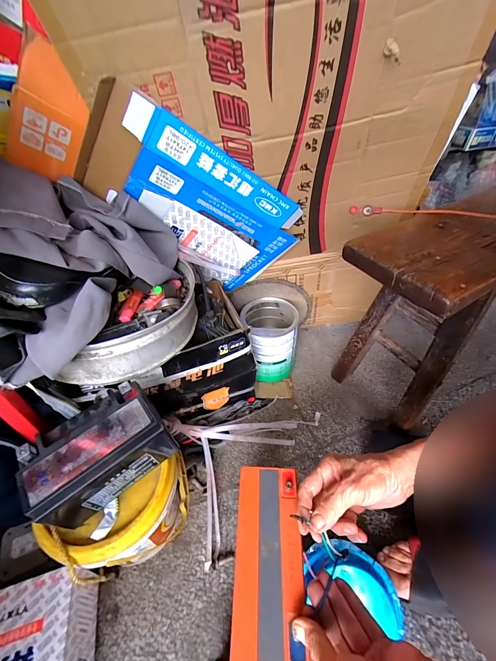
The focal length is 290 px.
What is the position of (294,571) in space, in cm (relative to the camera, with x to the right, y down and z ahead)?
(5.1, 26.0, 30.9)

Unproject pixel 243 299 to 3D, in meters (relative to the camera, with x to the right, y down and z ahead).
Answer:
(-0.012, -0.072, 0.668)

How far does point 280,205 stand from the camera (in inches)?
17.56

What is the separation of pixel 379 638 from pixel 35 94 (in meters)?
0.641

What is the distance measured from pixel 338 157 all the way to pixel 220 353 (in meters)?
0.346

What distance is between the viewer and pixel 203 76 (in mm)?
303

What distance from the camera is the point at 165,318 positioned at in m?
0.379

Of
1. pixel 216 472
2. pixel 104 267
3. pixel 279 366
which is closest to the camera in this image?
pixel 104 267

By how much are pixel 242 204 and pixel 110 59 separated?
0.704 ft

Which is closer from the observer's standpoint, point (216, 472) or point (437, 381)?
point (437, 381)

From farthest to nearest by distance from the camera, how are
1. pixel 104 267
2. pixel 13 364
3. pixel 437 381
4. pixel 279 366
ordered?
pixel 279 366, pixel 437 381, pixel 104 267, pixel 13 364

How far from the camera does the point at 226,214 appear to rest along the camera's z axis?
17.86 inches

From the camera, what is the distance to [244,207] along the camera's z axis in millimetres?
441

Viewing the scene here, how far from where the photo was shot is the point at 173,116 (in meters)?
0.328

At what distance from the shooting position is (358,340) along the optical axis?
1.891 ft

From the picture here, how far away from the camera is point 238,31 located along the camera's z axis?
0.901 ft

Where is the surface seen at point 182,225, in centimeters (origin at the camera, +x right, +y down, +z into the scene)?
(-10.7, -17.1, 46.7)

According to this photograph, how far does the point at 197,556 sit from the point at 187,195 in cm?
55.4

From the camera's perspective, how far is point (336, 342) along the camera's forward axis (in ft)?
2.598

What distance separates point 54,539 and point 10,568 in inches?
6.73

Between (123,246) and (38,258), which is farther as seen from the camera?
(123,246)

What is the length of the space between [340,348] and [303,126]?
1.796ft

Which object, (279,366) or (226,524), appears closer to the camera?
(226,524)
